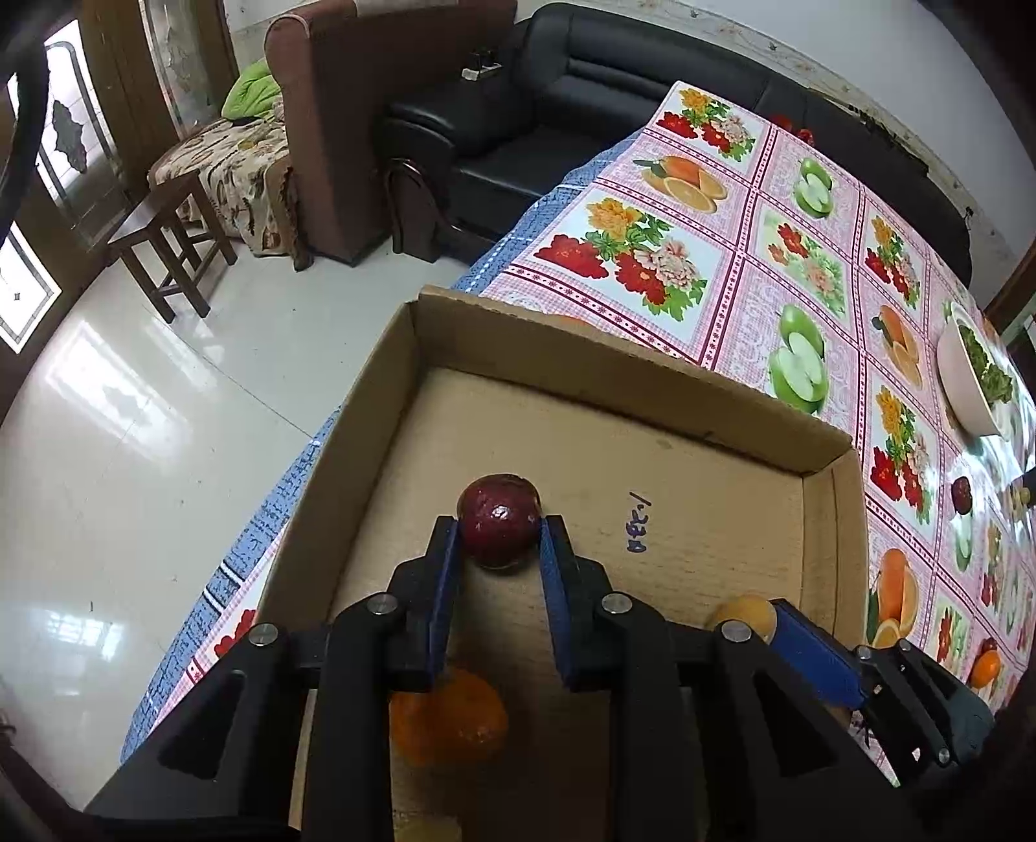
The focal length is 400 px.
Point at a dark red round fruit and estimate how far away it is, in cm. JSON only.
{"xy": [498, 538], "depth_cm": 11.1}
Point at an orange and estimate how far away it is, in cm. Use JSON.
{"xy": [447, 719], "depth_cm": 8.2}
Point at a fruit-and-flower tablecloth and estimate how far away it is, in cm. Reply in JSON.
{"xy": [744, 258], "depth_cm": 22.0}
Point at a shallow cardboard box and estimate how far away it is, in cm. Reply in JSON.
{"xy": [583, 351], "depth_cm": 13.7}
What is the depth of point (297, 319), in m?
1.178
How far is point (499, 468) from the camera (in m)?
0.146
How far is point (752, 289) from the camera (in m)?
0.209
